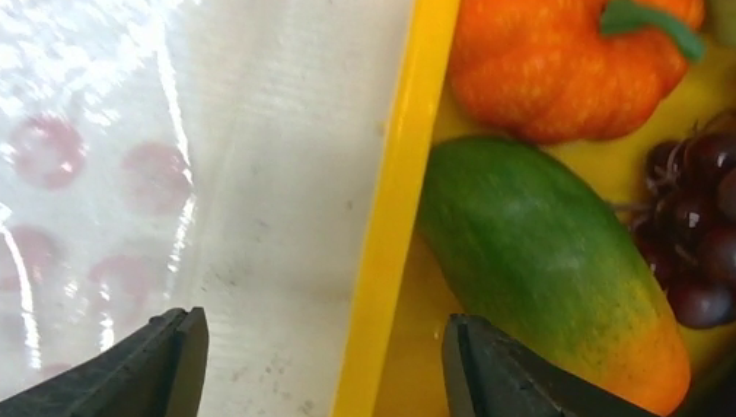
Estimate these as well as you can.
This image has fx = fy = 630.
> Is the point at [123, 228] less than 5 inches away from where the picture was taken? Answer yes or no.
no
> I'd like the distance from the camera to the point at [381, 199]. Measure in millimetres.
181 millimetres
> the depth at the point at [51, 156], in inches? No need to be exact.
9 inches
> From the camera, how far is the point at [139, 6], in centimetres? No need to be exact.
22 centimetres
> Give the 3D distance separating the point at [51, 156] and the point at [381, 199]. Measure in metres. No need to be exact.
0.12 metres
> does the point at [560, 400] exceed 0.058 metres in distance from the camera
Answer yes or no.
yes
